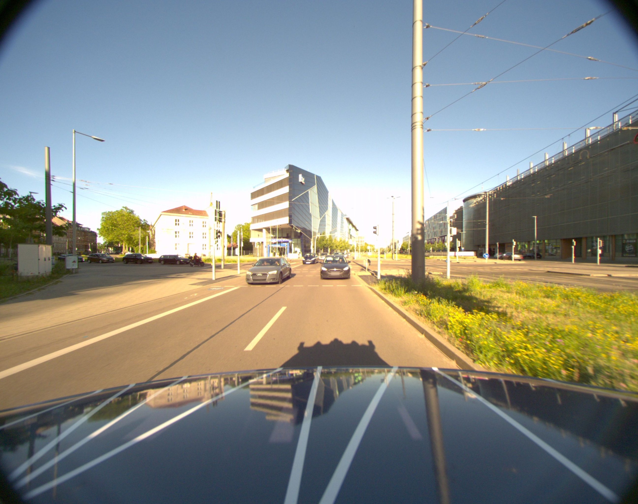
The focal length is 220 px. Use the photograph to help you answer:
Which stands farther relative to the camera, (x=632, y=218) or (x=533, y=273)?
(x=632, y=218)

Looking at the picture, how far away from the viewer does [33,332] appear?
5085mm

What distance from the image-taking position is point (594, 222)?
41058mm

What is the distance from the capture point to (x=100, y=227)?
72.5 m

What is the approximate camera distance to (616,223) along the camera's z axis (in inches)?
1463

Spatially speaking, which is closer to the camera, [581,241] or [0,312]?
[0,312]

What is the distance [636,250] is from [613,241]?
3.81 m

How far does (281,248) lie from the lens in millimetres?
68379

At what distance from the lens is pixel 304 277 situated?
1531 centimetres

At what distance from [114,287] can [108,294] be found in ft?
6.58

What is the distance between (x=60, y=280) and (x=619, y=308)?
23086mm

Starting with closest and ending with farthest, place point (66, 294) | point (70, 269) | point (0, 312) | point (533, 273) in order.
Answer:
point (0, 312), point (66, 294), point (70, 269), point (533, 273)

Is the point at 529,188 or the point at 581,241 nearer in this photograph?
the point at 581,241

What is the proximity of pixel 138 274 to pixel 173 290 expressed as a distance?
29.9ft

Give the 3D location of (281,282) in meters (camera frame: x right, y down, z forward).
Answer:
(-2.03, 1.49, 11.81)

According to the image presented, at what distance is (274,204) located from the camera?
5822cm

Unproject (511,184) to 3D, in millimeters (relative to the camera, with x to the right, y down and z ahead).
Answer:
(56931, -20815, 66777)

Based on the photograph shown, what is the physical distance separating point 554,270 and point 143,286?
3005cm

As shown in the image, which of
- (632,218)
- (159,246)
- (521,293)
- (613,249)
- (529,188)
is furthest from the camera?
(159,246)

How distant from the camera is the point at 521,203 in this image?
210 feet

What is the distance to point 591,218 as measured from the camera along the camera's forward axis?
1641 inches

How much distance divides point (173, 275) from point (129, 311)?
1011 cm

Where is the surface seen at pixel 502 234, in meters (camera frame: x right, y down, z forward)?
(59.75, -6.45, 73.30)
